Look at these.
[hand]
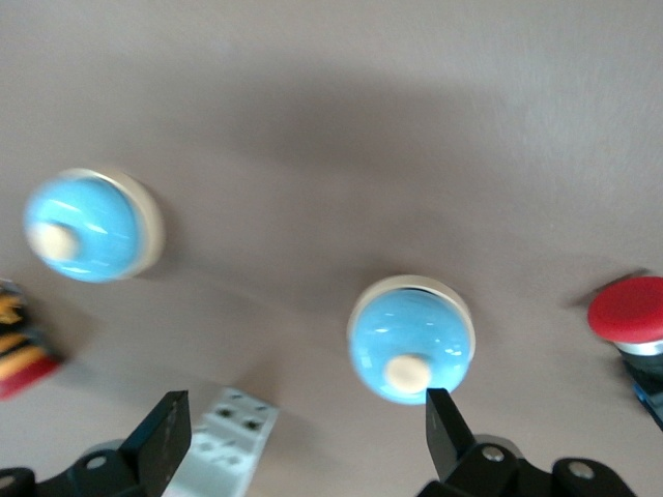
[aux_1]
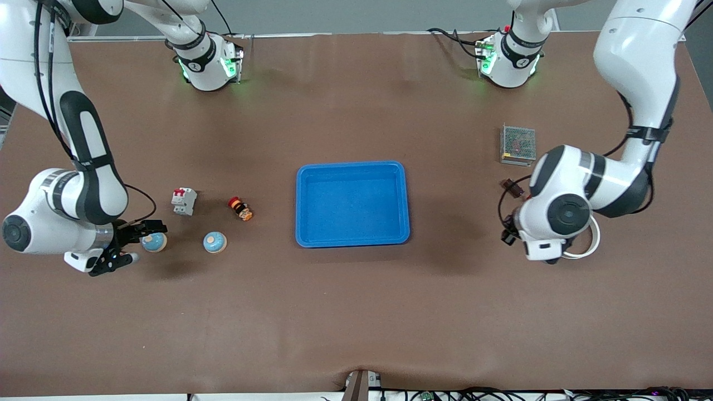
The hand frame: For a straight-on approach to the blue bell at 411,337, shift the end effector 0.047 m right and 0.017 m up.
